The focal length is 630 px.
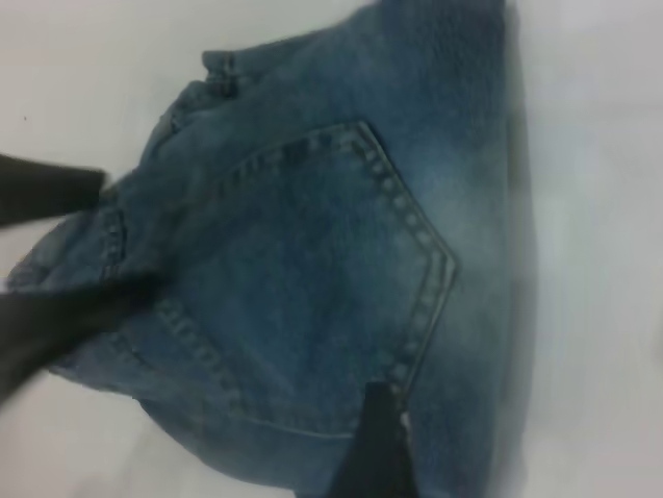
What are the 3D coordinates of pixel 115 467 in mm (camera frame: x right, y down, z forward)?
(-170, 172, 500)

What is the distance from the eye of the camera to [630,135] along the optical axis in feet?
0.79

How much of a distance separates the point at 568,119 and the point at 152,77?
0.31m

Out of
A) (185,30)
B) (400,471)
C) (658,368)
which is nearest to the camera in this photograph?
(400,471)

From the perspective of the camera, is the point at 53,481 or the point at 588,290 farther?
the point at 53,481

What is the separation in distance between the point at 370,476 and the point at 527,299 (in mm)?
194

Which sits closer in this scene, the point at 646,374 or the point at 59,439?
the point at 646,374

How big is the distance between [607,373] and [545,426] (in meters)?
0.04

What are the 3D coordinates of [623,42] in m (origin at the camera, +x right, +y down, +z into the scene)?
(0.109, -0.077, 0.240)

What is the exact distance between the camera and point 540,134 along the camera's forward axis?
0.26m

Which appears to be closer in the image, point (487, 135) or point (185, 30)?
point (487, 135)

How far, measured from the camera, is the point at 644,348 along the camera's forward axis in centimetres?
24.0

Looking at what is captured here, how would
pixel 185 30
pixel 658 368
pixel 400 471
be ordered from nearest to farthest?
pixel 400 471, pixel 658 368, pixel 185 30

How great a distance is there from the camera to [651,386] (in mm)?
239

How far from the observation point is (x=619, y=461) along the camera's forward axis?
0.813 feet

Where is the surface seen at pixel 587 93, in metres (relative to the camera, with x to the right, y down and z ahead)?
(0.099, -0.061, 0.250)

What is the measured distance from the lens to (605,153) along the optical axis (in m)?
0.25

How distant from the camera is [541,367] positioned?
26.7 centimetres

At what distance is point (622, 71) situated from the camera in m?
0.24

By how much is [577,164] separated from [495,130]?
35 millimetres

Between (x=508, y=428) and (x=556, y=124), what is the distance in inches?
5.13

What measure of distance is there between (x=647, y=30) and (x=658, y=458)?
15.8 centimetres

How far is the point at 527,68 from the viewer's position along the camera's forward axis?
10.44 inches
